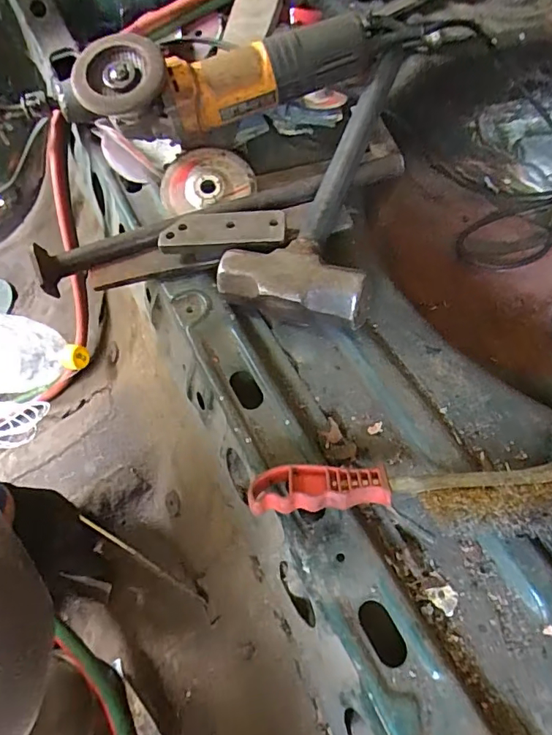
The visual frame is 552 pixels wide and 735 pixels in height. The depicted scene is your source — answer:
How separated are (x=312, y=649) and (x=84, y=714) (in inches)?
10.51

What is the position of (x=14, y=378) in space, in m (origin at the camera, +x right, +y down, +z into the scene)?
(-0.370, 0.016, 0.705)

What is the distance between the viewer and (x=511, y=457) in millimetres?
354

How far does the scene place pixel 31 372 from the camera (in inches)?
27.63

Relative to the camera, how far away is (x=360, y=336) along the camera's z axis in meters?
0.411

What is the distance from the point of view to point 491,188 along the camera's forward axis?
2.299 feet

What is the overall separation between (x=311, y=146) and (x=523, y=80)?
39.0cm

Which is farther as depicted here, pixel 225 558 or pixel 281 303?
pixel 225 558

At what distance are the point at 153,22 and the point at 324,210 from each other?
38.5 centimetres

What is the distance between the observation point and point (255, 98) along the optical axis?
0.483m

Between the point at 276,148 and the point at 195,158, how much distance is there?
0.098m

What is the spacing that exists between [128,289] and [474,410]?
40.6cm

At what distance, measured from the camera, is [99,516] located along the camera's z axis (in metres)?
0.569

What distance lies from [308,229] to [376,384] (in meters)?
0.150

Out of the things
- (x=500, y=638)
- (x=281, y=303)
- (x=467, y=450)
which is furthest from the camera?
(x=281, y=303)

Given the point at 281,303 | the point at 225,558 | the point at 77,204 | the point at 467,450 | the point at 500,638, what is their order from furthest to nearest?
the point at 77,204 → the point at 225,558 → the point at 281,303 → the point at 467,450 → the point at 500,638

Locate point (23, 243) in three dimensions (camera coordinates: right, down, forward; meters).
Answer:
(-0.428, -0.211, 0.844)

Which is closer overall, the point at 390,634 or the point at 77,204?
the point at 390,634

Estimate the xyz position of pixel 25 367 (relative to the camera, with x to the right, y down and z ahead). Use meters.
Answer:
(-0.355, -0.001, 0.705)

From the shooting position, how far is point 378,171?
0.487 m

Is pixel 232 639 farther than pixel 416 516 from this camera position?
Yes

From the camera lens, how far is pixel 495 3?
66.4 centimetres

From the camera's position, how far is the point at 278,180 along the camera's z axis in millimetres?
506
